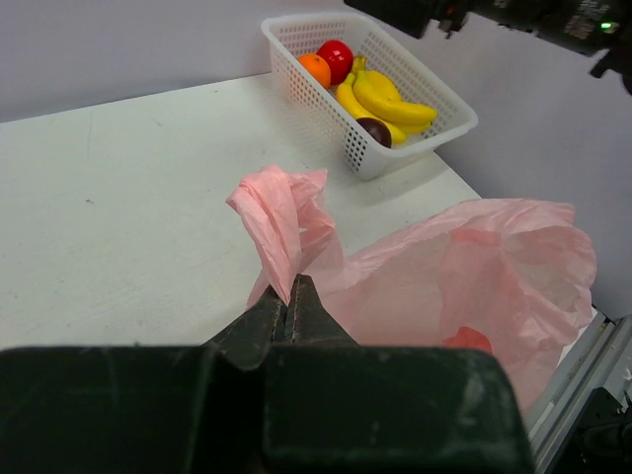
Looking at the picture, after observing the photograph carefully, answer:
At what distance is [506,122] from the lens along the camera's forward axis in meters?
0.68

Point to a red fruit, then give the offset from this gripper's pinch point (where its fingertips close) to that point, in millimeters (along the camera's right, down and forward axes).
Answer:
(336, 57), offset (56, -354, 561)

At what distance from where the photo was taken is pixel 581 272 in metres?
0.29

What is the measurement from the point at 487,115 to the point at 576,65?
5.93 inches

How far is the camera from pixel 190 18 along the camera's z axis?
0.58m

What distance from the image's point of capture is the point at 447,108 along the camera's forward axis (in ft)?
2.29

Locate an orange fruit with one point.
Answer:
(315,67)

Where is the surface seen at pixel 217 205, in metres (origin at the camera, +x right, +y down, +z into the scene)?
(-0.126, -0.048, 0.540)

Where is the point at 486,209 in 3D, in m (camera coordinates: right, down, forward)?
(0.130, -0.023, 0.283)

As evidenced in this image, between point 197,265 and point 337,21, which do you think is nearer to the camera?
point 197,265

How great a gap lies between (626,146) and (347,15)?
0.53 m

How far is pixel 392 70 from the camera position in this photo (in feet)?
2.49

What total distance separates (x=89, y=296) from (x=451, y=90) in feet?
2.15

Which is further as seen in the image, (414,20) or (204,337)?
(204,337)

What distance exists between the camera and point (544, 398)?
1.706ft

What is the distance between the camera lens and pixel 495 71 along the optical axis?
659mm

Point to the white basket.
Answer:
[400,148]

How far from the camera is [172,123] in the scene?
1.973 ft

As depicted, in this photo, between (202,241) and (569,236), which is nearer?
(569,236)

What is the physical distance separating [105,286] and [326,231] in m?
0.38

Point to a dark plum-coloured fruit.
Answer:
(374, 129)
